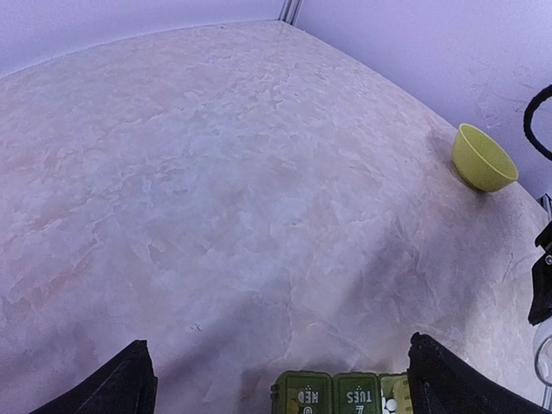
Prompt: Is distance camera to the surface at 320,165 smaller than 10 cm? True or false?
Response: False.

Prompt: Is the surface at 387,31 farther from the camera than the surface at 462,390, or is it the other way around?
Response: The surface at 387,31.

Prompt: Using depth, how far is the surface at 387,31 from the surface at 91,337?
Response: About 70.6 cm.

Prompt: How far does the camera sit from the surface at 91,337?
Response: About 14.1 cm.

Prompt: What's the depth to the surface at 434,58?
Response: About 52.1 cm.

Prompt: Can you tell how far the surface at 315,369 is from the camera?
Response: About 16.6 cm.

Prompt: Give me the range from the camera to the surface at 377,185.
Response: About 29.9 cm.

